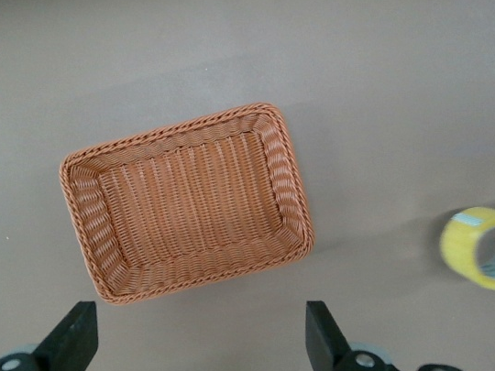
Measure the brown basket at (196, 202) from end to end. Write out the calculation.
Actual size ≈ 34.0 cm
Opposite edges: (77, 234), (299, 175)
Apparent size = √((299 - 77)² + (234 - 175)²) = 230 px
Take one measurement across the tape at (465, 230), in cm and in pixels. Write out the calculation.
Actual size ≈ 12.0 cm
Opposite edges: (477, 207), (477, 283)
Apparent size = 283 - 207 = 76 px
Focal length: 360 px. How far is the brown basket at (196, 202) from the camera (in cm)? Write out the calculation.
Depth = focal length · actual size / apparent size = 360 · 34.0 / 230 = 53.2 cm
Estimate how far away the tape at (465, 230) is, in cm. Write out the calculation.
Depth = focal length · actual size / apparent size = 360 · 12.0 / 76 = 56.8 cm
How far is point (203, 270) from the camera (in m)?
0.55
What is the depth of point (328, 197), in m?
0.58
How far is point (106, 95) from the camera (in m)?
0.57
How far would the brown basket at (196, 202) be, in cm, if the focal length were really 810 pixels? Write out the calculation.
Depth = focal length · actual size / apparent size = 810 · 34.0 / 230 = 119.7 cm
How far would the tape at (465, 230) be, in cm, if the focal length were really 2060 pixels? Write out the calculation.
Depth = focal length · actual size / apparent size = 2060 · 12.0 / 76 = 325.3 cm
